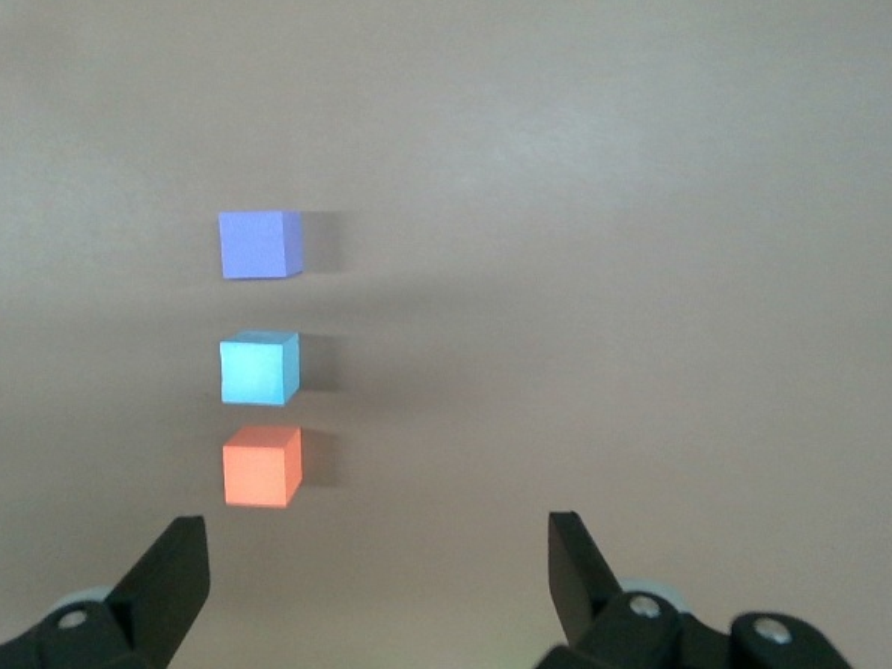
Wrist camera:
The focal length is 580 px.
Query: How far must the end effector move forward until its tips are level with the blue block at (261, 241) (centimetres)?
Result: 37.1
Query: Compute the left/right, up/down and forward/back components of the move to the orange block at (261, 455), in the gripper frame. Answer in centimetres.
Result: left 13.8; down 12.6; forward 39.0
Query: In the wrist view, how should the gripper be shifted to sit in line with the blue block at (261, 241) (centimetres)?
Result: left 12.6; up 8.1
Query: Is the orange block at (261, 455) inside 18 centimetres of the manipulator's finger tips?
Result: No.
